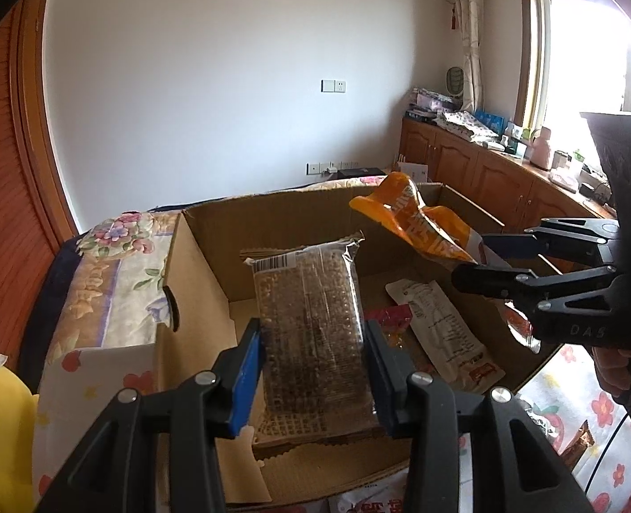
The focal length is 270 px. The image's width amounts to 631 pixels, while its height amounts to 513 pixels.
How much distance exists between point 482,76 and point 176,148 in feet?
7.074

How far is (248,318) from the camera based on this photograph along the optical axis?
291mm

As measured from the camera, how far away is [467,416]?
0.062 metres

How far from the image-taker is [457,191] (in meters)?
1.527

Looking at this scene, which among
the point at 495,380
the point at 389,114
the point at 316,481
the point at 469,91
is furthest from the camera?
the point at 389,114

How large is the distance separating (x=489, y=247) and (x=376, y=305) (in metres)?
0.161

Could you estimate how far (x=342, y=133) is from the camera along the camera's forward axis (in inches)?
70.78

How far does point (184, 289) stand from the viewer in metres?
0.178

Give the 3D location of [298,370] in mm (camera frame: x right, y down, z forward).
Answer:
(-7, 45, 101)

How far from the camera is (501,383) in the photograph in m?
0.214

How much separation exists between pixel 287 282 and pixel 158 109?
5.762 feet

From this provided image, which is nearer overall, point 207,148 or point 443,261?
point 443,261

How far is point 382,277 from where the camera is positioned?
35.2 cm

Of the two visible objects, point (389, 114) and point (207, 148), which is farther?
point (389, 114)

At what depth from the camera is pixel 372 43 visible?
1.419m

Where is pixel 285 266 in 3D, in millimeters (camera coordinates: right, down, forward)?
(-13, 4, 120)

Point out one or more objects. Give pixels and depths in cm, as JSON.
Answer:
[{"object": "orange pouch", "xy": [411, 223], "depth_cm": 17.0}, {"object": "open cardboard box", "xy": [202, 272], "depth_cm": 23.9}, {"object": "flower-print sheet", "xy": [95, 370], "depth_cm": 20.7}, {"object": "white snack packet", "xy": [444, 330], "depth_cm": 26.0}]

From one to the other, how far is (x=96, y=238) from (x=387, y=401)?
1.062 m
